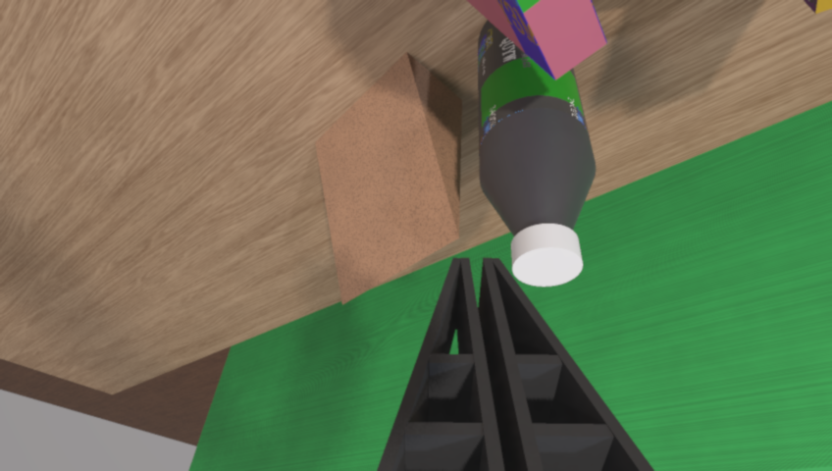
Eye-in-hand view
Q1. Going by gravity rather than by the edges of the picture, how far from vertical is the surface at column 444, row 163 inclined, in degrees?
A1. 0

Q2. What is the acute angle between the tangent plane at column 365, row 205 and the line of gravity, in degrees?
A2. 23

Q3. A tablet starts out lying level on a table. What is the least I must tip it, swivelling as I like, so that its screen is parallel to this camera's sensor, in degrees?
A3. 52

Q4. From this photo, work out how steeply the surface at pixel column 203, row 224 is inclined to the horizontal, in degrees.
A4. 0

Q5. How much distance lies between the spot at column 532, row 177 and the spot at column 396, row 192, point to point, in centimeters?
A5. 13

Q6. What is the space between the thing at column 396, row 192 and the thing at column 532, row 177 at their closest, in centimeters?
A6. 3

